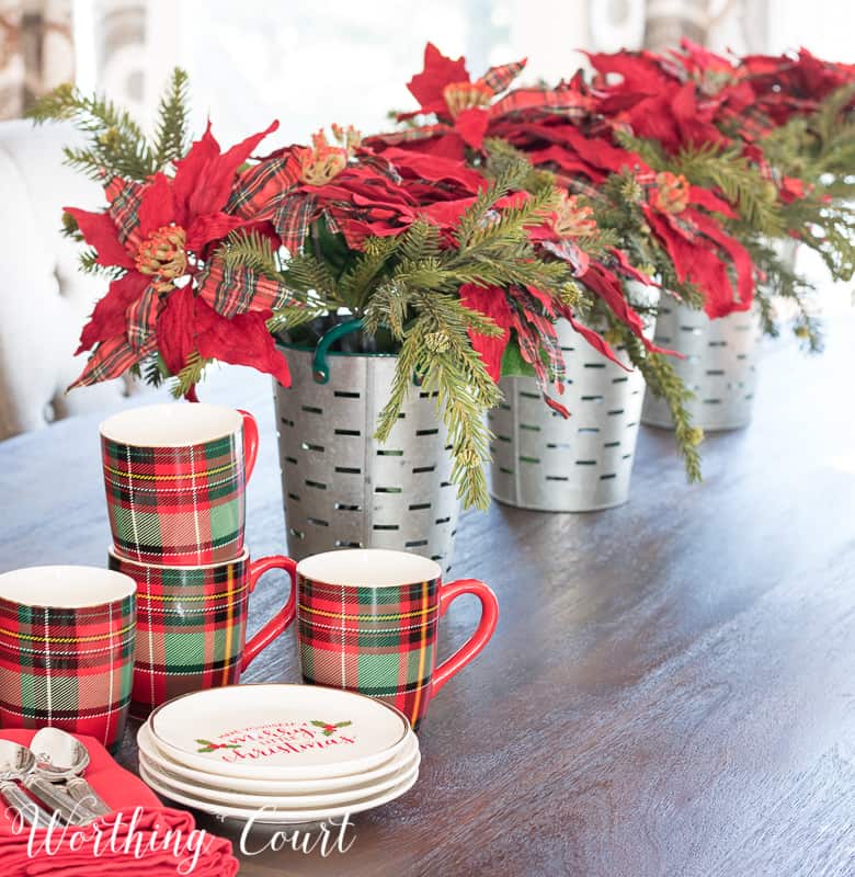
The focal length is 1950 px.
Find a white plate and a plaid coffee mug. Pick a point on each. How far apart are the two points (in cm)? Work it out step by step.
White plate: pixel (271, 784), depth ~ 110.0 cm
Plaid coffee mug: pixel (383, 625), depth ~ 120.6 cm
Offset across the image ~ 10.0 cm
Depth offset = 120.6 - 110.0 = 10.6 cm
Distance = sqrt(offset across the image**2 + depth offset**2) = sqrt(10.0**2 + 10.6**2) = 14.6 cm
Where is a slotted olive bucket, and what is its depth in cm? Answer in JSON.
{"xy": [355, 462], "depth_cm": 144.4}
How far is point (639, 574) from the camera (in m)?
1.592
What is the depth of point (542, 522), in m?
1.722
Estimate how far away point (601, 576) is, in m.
1.587
